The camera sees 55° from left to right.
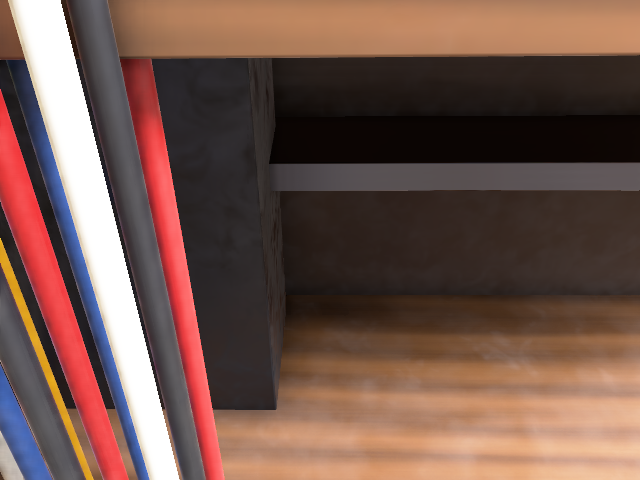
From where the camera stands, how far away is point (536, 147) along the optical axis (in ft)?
1.86

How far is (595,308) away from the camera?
741 mm

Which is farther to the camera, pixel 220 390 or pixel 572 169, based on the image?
pixel 220 390

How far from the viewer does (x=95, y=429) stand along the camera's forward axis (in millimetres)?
350

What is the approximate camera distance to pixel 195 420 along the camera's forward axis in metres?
0.41

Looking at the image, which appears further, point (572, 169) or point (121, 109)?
point (572, 169)

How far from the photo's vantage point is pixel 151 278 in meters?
0.28

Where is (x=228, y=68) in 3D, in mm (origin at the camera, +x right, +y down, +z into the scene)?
(-62, -117, 417)

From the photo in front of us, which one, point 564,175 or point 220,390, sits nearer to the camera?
point 564,175

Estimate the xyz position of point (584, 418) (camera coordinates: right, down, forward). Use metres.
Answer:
(0.263, 0.178, 0.609)

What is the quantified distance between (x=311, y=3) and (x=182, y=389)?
0.21 metres

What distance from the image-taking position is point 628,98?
612mm

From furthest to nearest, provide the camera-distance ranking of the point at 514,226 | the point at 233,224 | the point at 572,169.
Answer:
1. the point at 514,226
2. the point at 572,169
3. the point at 233,224

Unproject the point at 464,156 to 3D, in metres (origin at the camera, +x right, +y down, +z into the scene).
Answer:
(0.131, -0.076, 0.554)

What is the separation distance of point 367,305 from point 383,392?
0.14 meters

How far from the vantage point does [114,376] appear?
382 millimetres

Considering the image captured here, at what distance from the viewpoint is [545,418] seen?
0.61 meters

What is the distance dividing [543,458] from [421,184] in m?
0.28

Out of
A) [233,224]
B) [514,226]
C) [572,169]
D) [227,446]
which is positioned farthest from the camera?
[514,226]

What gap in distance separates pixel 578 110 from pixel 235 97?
0.38m

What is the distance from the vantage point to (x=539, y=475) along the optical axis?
55.9cm

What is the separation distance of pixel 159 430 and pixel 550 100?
0.50 m

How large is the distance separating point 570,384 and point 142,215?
53.5cm
